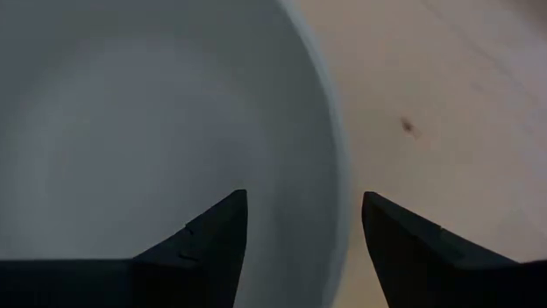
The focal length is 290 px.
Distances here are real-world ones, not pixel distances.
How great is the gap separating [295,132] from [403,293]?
0.073 metres

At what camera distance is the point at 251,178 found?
132 millimetres

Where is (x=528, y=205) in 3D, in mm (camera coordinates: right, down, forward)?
(117, 24, 129)

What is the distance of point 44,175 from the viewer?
13.9cm

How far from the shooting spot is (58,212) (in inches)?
5.47

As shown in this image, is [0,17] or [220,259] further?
[0,17]

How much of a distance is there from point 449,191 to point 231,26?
12.5cm

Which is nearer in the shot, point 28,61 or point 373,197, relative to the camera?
point 373,197

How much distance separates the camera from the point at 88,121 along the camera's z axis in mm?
139

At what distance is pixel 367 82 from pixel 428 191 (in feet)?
0.190

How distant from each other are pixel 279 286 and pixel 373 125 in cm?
8.4

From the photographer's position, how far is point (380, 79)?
13.3 centimetres

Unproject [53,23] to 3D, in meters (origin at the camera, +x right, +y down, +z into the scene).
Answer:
(-0.103, -0.061, 0.133)

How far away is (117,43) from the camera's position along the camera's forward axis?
0.449 ft

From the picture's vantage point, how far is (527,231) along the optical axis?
0.129 m

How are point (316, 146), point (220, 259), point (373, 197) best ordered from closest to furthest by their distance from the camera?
point (220, 259) → point (373, 197) → point (316, 146)

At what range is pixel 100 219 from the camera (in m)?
0.138

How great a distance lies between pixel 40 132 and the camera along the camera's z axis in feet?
0.457

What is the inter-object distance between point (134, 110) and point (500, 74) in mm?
173

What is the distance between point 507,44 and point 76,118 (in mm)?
208

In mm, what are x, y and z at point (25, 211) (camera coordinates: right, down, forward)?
(-121, 28, 138)

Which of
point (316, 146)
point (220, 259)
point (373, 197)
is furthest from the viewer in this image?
point (316, 146)

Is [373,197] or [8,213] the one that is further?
[8,213]
